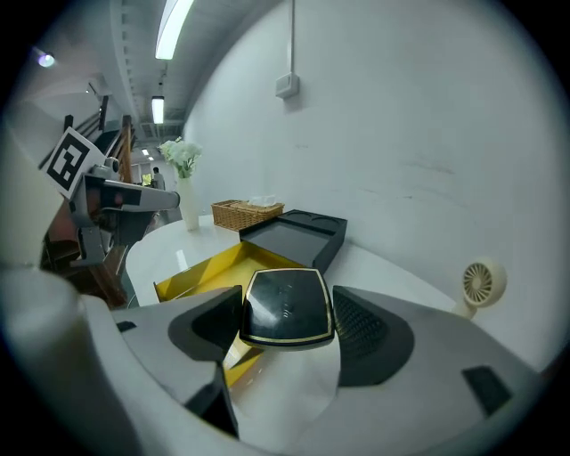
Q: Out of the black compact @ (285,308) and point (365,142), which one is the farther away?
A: The farther one is point (365,142).
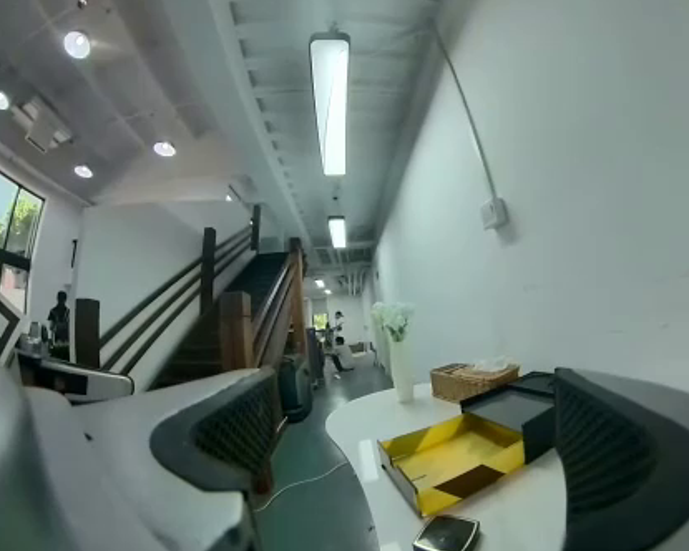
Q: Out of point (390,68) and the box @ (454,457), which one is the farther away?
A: The farther one is point (390,68).
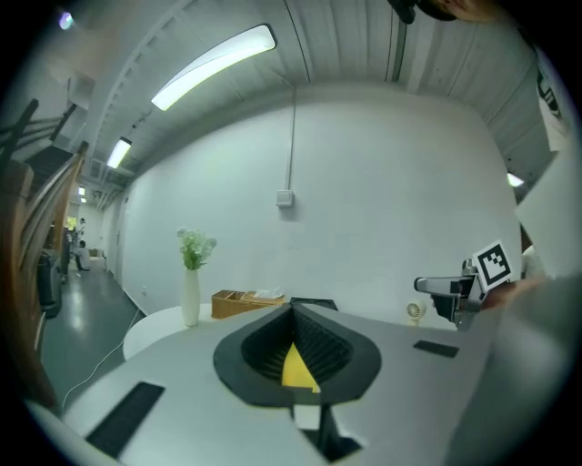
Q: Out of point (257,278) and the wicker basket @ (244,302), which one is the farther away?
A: The farther one is point (257,278).
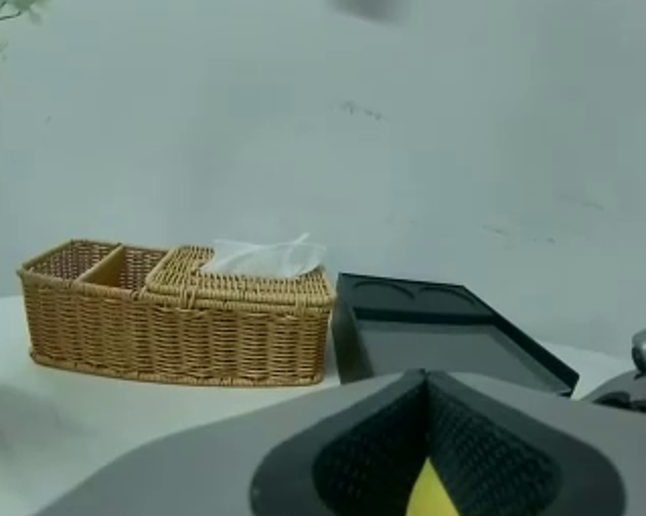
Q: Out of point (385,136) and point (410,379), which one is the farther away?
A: The farther one is point (385,136).
